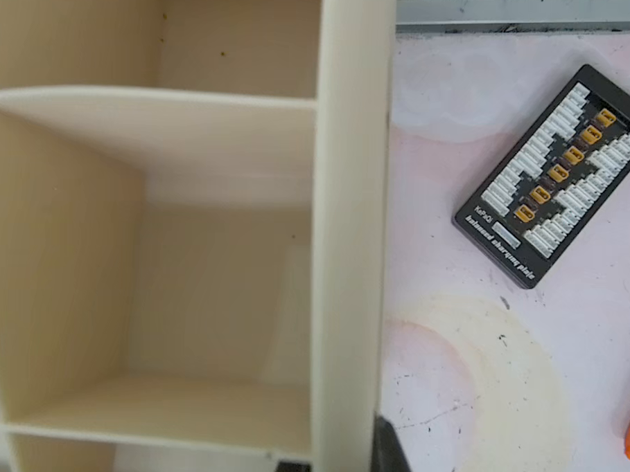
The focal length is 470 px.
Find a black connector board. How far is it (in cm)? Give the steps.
Position in the image: (564, 167)
Opposite edges: (490, 256), (625, 92)
Span in pixels = sqrt((625 - 490)^2 + (256 - 92)^2) = 212 px
Physical span: about 14.4 cm
Depth = focal length * physical span / span in pixels = 470 * 14.4 / 212 = 31.9 cm
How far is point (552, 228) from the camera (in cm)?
31.6
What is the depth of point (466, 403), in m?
0.32
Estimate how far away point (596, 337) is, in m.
0.32
